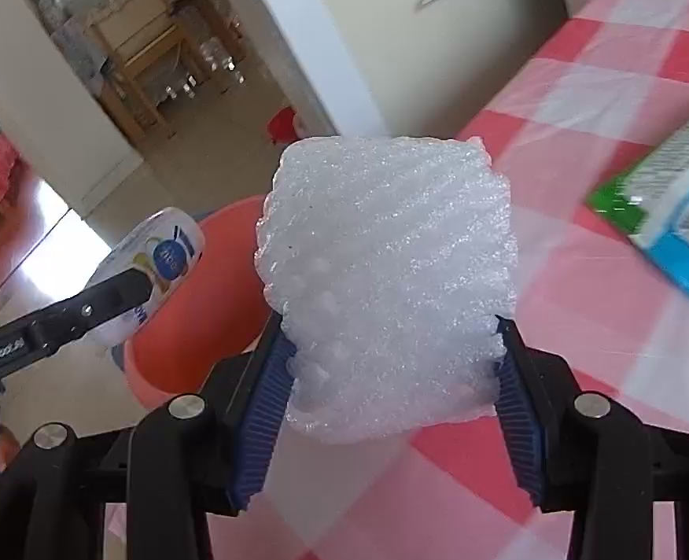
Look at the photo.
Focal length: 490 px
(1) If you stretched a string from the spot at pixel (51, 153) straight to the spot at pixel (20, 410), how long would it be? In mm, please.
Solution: 1197 mm
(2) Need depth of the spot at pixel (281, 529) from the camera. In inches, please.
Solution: 6.9 in
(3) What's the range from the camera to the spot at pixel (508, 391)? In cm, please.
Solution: 9.4 cm
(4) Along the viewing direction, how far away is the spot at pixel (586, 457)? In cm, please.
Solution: 7.0 cm
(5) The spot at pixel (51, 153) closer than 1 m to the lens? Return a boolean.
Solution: false
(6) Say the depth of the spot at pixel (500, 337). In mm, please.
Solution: 100 mm
